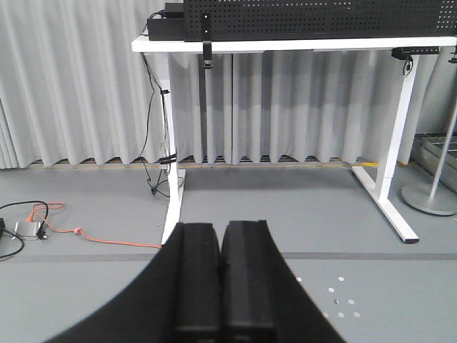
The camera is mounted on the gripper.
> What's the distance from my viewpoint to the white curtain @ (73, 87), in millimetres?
2025 mm
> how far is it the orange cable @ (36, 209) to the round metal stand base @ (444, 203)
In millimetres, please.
2020 mm
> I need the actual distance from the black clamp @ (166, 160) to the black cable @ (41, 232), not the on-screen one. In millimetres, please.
626 mm
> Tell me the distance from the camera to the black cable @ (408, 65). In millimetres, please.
1456 mm
